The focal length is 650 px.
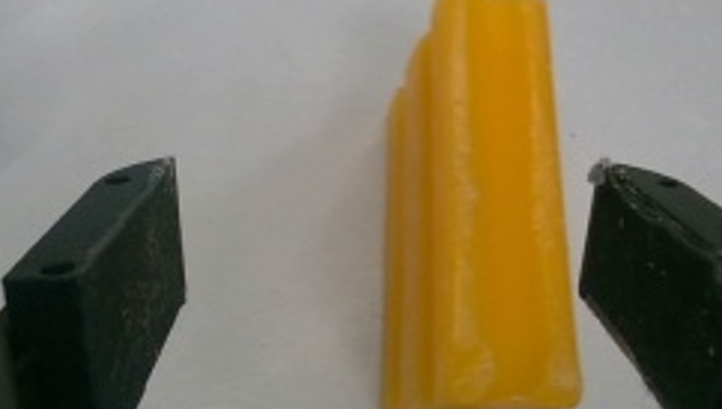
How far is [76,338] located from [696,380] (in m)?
0.075

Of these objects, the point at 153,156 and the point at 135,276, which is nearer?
the point at 135,276

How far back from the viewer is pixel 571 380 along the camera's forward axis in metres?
0.134

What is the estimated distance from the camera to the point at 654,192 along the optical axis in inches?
3.78

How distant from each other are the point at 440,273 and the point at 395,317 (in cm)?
5.6

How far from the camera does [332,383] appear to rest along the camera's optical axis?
19.0cm

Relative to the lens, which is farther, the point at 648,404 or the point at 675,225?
the point at 648,404

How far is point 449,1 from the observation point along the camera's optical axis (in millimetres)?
167

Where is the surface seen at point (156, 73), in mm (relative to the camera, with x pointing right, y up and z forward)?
(-70, 45, 221)

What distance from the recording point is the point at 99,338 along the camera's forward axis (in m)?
0.075

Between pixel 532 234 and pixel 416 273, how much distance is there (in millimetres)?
35

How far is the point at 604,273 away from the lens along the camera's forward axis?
0.104 meters

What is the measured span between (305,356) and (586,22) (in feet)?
0.568

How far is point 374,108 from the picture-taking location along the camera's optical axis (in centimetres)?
23.0

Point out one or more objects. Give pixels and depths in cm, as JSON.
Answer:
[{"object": "block", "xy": [481, 222], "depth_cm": 14.3}]

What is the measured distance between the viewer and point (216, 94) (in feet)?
0.728

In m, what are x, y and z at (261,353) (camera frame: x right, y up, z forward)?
(-0.030, -0.044, 0.190)

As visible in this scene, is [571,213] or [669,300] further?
[571,213]
